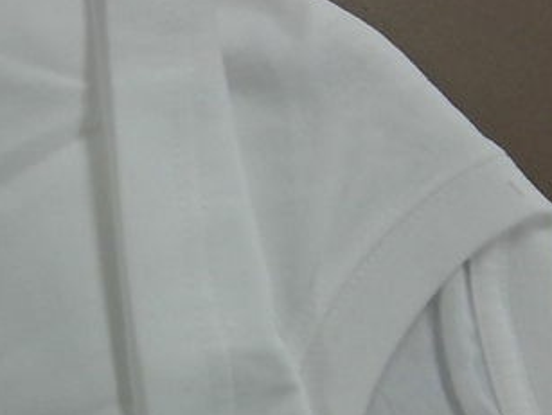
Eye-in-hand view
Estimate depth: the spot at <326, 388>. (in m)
0.22 m from the camera.

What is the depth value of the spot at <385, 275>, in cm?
Around 23 cm.

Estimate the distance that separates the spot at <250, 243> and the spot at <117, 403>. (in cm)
My estimate is 5 cm.

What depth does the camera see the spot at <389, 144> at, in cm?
The depth is 24 cm.

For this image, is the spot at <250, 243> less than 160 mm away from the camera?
No

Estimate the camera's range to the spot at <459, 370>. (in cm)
The depth is 23 cm.

